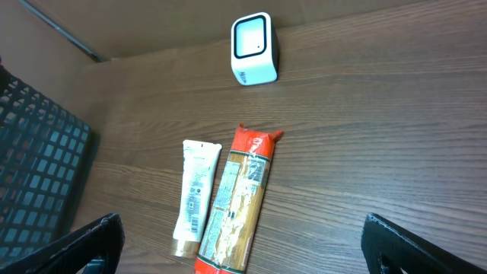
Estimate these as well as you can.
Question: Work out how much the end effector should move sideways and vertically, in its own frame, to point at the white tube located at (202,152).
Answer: Left 0.077 m, down 0.152 m.

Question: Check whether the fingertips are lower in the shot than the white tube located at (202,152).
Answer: Yes.

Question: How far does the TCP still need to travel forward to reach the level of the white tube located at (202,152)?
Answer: 0.340 m.

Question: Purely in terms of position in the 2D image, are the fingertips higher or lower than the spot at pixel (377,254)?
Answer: Higher.

